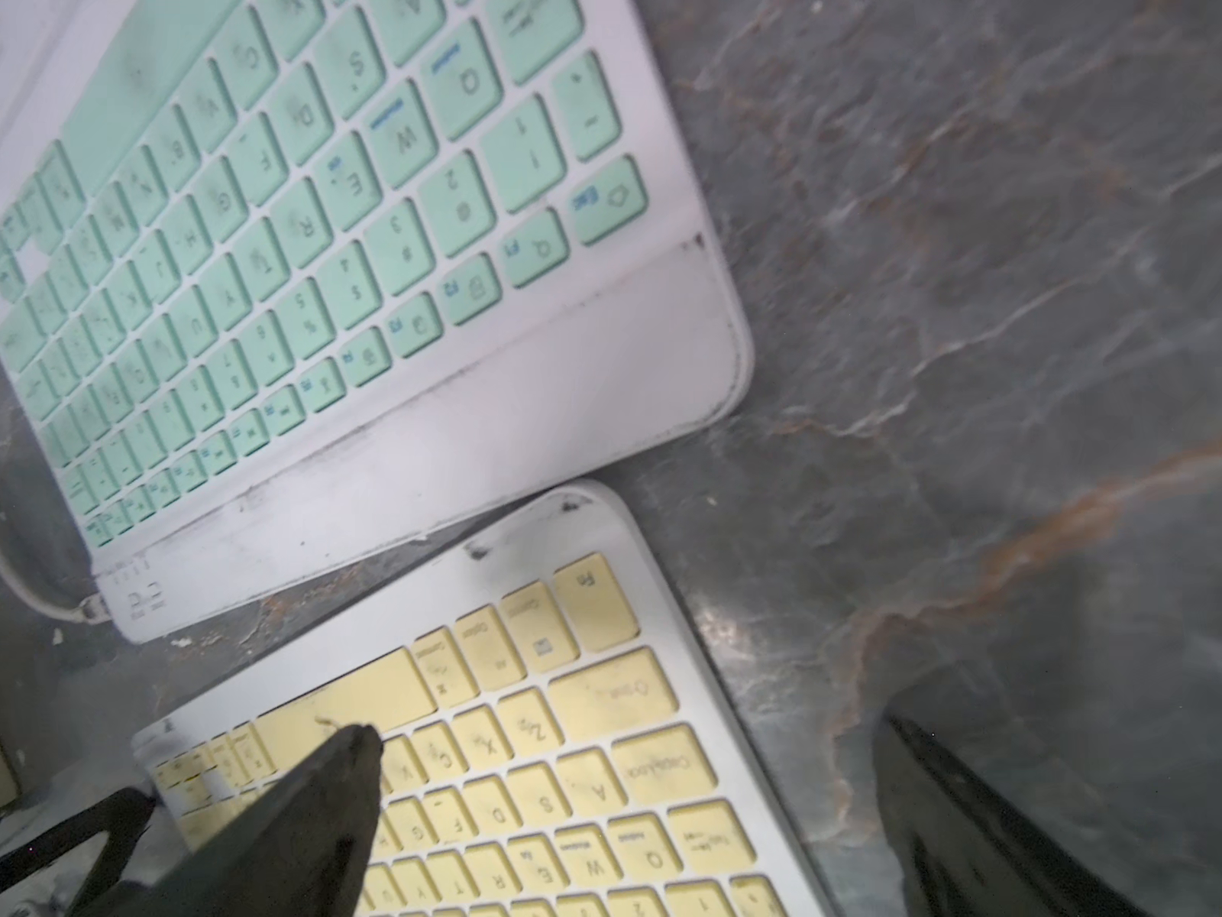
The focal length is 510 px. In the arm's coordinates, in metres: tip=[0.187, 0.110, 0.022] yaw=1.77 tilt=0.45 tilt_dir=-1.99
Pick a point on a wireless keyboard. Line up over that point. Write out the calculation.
Wireless keyboard: at (576, 794)
Where the gripper would land: (656, 703)
Offset right in the image ≈ -0.019 m
Offset up in the image ≈ -0.029 m
Image right, in the arm's axes = (cos(yaw), sin(yaw)) = (cos(1.77), sin(1.77)) = (-0.198, 0.980)
Image up, in the arm's axes = (-sin(yaw), cos(yaw)) = (-0.980, -0.198)
Move = offset right × image right + offset up × image up = -0.019 × (-0.198, 0.980) + (-0.029) × (-0.980, -0.198) = (0.032, -0.013) m
Target = tip + move = (0.187, 0.110) + (0.032, -0.013) = (0.219, 0.097) m
Distance to move = √(0.032² + (-0.013)²) = 0.035 m
Lined up before moving (within 0.02 m)? 0.035 ≥ 0.02, so no
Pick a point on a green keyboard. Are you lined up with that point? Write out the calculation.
Green keyboard: at (305, 186)
Where the gripper would land: (656, 703)
Offset right in the image ≈ -0.083 m
Offset up in the image ≈ 0.100 m
Image right, in the arm's axes = (cos(yaw), sin(yaw)) = (cos(1.77), sin(1.77)) = (-0.198, 0.980)
Image up, in the arm's axes = (-sin(yaw), cos(yaw)) = (-0.980, -0.198)
Move = offset right × image right + offset up × image up = -0.083 × (-0.198, 0.980) + 0.100 × (-0.980, -0.198) = (-0.082, -0.101) m
Target = tip + move = (0.187, 0.110) + (-0.082, -0.101) = (0.105, 0.009) m
Distance to move = √((-0.082)² + (-0.101)²) = 0.130 m
Lined up (within 0.02 m)? 0.130 ≥ 0.02, so no
